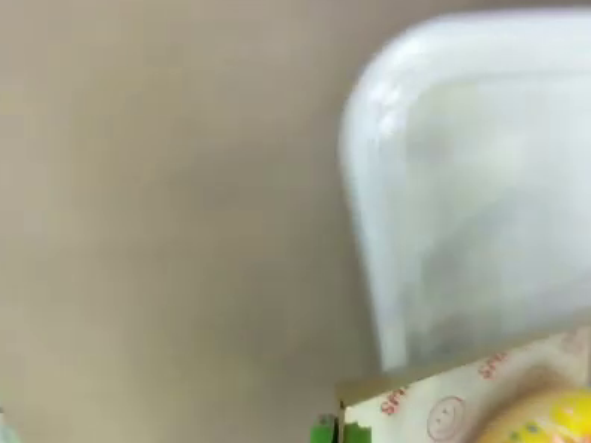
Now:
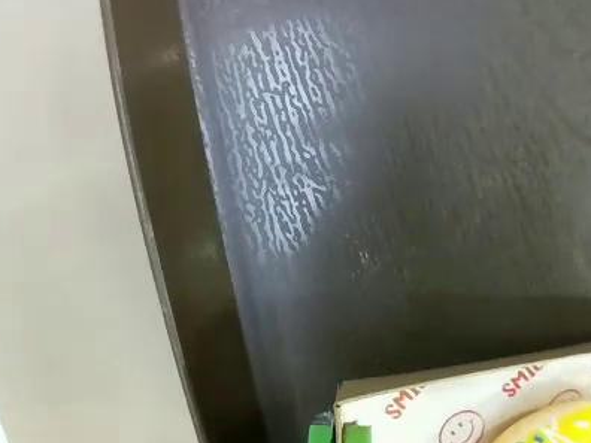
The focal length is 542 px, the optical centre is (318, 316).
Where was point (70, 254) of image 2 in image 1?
[82, 60]
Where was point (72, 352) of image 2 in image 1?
[86, 247]
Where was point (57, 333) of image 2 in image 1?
[59, 212]
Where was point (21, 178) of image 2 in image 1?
out of view
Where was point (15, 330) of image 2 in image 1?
out of view
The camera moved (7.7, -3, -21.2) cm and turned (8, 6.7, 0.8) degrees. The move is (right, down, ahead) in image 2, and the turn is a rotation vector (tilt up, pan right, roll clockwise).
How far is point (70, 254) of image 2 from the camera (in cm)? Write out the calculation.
Match in image 1: (82, 60)
Lens distortion: too large to triangulate
Depth ≈ 41.6 cm
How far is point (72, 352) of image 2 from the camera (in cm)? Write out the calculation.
Match in image 1: (86, 247)
Lens distortion: too large to triangulate
Depth ≈ 44.4 cm
